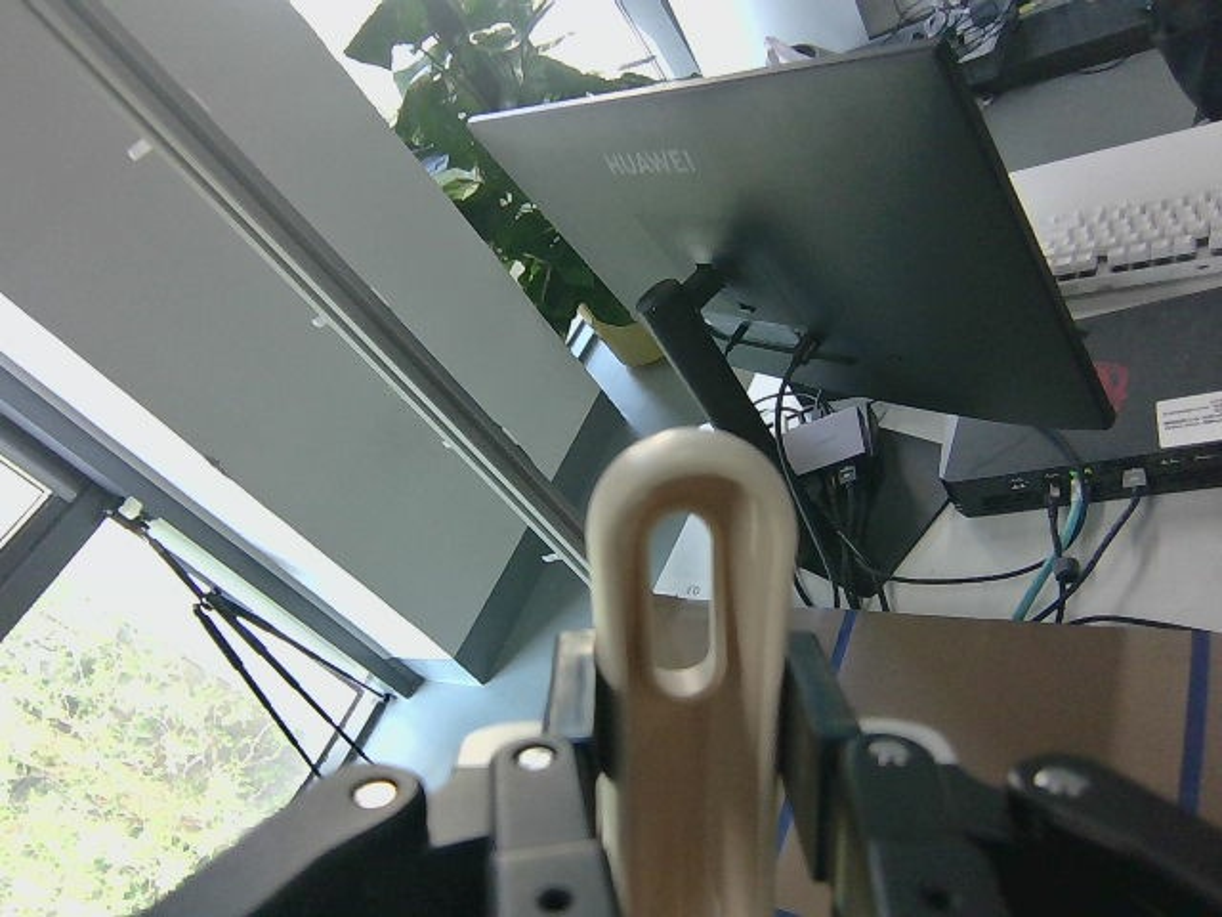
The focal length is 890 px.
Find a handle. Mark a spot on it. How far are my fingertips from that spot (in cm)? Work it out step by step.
Where the fingertips would meet: at (689, 673), depth ≈ 15.9 cm
Handle: at (690, 797), depth ≈ 15.4 cm
Forward = object depth - fingertip depth = 15.4 - 15.9 = -0.5 cm
Right of the fingertips ≈ 0.0 cm
Down from the fingertips ≈ 2.0 cm
Straight-line distance = √(forward² + right² + down²) = √((-0.5)² + 0.0² + 2.0²) = 2.1 cm
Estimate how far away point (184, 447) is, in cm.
156.8
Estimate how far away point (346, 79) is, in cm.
178.2
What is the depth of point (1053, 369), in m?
0.580
